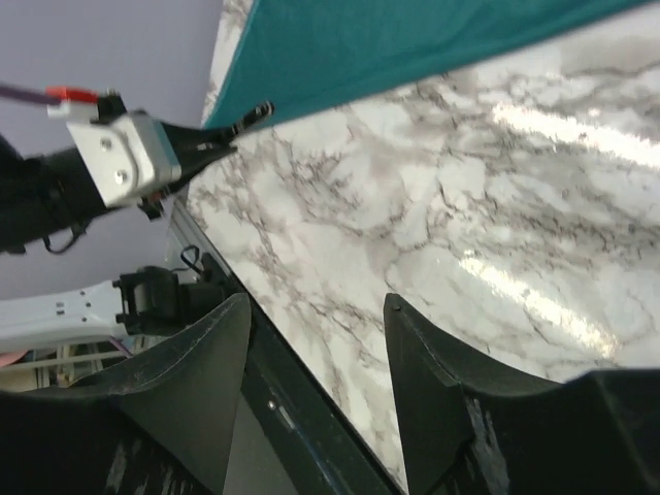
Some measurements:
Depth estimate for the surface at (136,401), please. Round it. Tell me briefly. That's 6 centimeters.
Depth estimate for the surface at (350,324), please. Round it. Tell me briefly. That's 40 centimeters.
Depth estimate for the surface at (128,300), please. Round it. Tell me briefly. That's 51 centimeters.
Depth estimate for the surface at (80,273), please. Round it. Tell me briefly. That's 77 centimeters.
